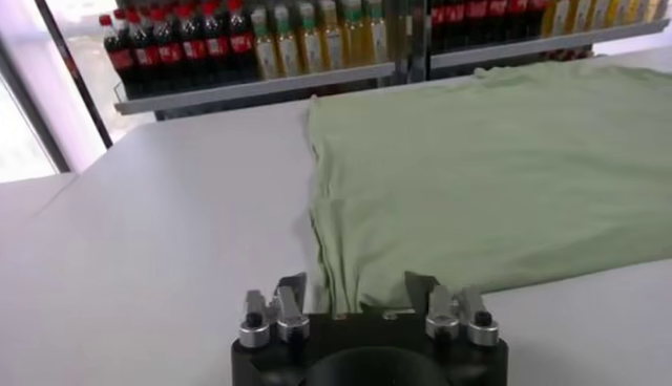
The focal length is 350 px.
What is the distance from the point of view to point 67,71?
1.529 metres

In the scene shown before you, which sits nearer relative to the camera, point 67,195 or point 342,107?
point 67,195

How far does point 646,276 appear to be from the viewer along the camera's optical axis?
0.231 m

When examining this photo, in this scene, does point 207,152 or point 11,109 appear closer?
point 207,152

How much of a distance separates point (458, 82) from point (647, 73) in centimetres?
28.8

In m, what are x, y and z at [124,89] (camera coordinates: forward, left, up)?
(1.063, 0.669, 0.331)

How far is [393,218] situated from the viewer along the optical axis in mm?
309

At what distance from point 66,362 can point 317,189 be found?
0.236 m

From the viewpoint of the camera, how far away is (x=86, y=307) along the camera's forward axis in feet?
0.844

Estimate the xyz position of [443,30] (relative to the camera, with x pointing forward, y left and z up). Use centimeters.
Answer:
(111.6, -34.0, 53.8)

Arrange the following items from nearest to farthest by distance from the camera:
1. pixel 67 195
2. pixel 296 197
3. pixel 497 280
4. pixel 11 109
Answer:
pixel 497 280 < pixel 296 197 < pixel 67 195 < pixel 11 109

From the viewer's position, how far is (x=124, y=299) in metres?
0.261

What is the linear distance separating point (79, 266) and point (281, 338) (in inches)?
9.56

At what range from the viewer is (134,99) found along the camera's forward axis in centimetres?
106.5

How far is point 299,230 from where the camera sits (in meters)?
0.313

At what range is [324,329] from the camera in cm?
16.9

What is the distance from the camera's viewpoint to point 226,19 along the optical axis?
3.333 ft

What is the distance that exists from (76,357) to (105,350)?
18 mm

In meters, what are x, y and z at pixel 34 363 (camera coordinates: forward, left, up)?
(0.221, 0.197, -0.108)

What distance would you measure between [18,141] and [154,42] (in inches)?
47.42

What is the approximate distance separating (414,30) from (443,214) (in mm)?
871

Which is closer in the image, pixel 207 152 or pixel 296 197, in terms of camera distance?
pixel 296 197

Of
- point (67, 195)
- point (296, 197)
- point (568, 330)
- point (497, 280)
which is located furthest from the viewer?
point (67, 195)
